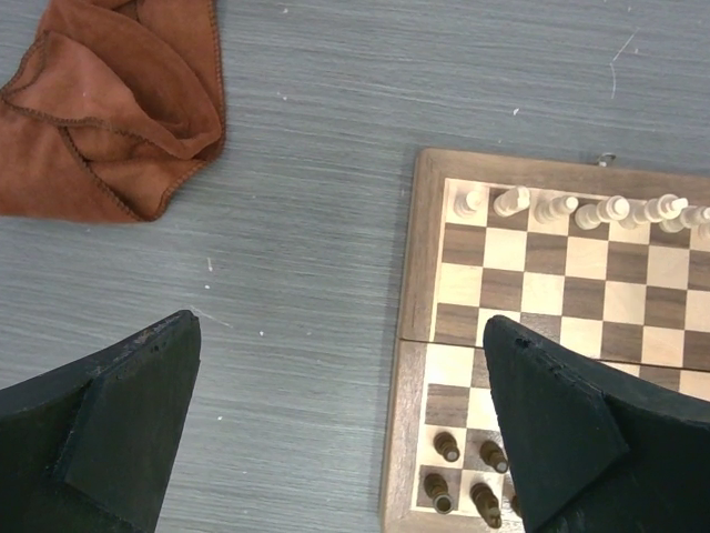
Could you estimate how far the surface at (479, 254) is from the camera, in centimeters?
It's about 35.4 cm away.
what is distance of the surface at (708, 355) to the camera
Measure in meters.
Roughly 0.352 m.
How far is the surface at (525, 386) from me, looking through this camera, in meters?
Estimated at 0.113 m.
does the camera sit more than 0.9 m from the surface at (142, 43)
No
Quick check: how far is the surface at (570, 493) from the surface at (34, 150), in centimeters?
About 38.4 cm, straight-line.
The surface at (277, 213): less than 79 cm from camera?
Yes
